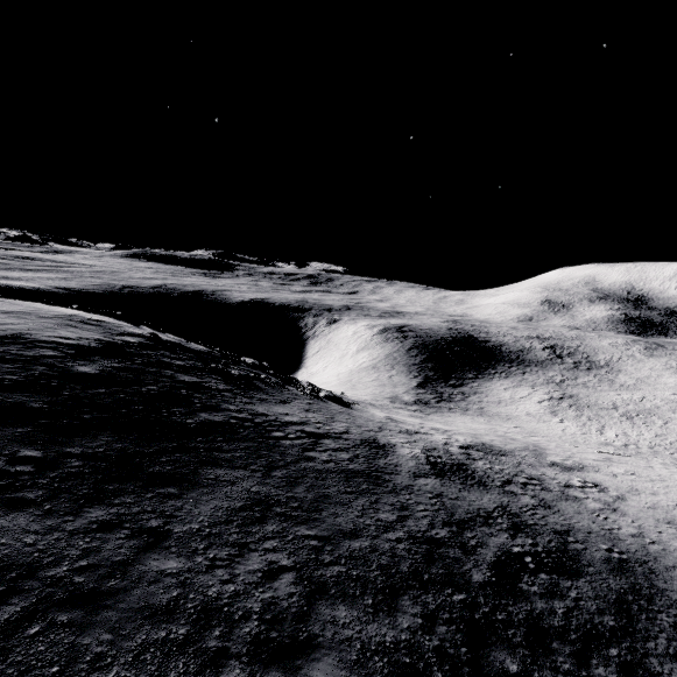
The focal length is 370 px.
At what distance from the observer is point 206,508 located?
10.6 meters

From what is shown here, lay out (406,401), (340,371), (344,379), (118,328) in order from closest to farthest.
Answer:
(118,328) < (406,401) < (344,379) < (340,371)

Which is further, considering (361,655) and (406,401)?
(406,401)

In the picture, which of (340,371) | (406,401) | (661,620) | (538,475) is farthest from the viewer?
(340,371)

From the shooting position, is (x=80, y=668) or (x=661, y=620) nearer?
(x=80, y=668)

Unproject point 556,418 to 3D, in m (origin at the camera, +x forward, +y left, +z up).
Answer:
(51.44, -29.88, -11.27)

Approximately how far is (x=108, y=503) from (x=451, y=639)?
9.36 m

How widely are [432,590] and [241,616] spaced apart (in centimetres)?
550

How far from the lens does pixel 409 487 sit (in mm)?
15780

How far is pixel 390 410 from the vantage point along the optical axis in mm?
40878

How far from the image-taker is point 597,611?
11.4m

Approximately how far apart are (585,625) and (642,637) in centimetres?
174

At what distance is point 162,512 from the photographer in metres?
9.97

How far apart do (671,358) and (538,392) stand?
39.7 m

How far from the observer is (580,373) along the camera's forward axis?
7280 cm

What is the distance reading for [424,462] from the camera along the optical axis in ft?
63.1

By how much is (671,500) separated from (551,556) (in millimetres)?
13280

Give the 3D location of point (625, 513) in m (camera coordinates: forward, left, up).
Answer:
(18.48, -14.19, -8.75)

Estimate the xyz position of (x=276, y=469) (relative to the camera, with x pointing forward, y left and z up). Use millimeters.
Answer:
(13875, 2340, -4981)

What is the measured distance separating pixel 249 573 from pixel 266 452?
5.99 meters

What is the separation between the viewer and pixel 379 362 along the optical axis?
7247 cm

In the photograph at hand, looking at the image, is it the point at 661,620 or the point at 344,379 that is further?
the point at 344,379

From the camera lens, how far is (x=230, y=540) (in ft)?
32.1
